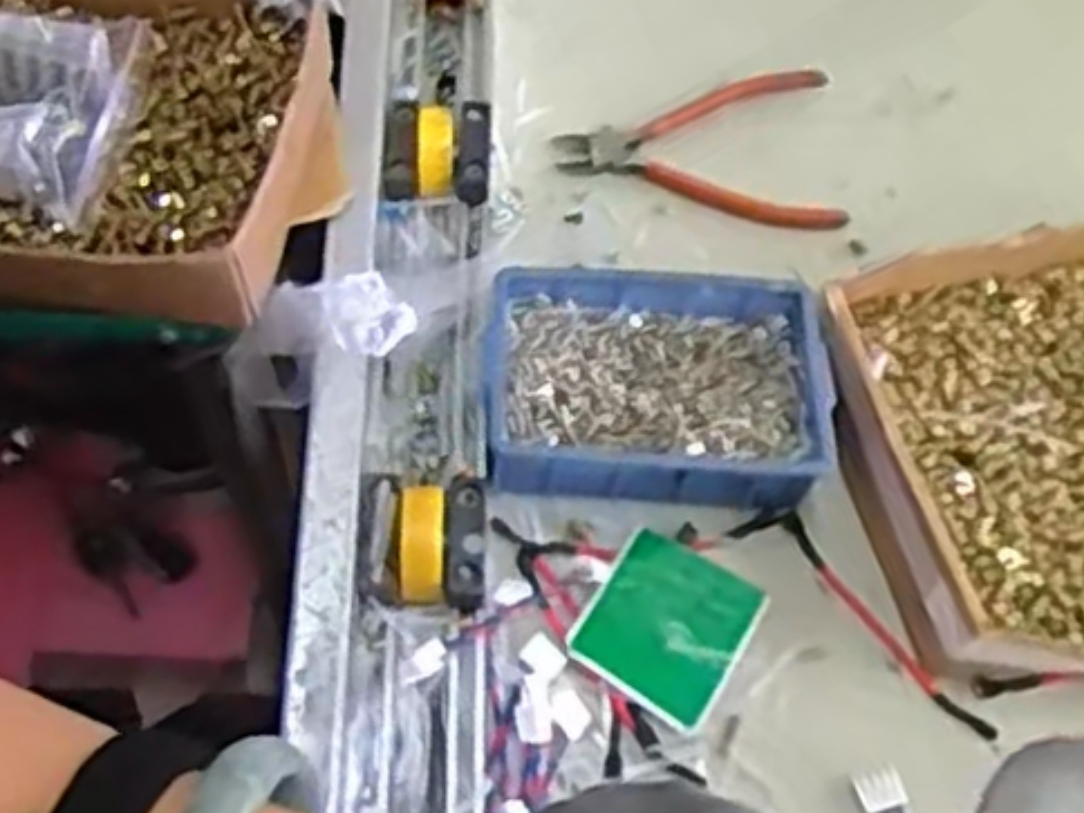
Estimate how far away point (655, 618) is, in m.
0.569
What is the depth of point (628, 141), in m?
0.710
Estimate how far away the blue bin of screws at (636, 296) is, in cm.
61.2
